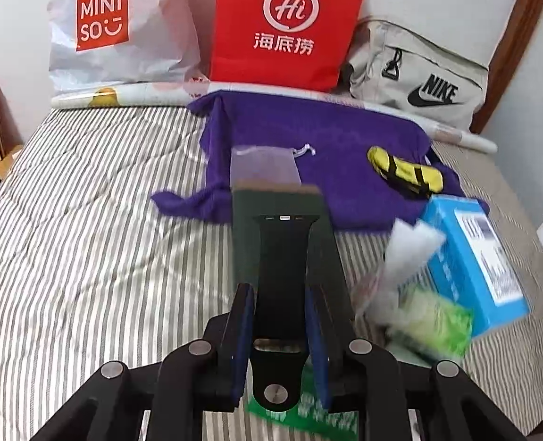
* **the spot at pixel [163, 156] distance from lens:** 0.329 metres
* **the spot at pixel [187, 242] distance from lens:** 0.263 metres
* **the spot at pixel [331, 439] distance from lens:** 0.173 metres
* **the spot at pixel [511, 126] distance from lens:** 0.552 metres
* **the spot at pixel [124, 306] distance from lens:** 0.212 metres
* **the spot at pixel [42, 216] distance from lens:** 0.243 metres
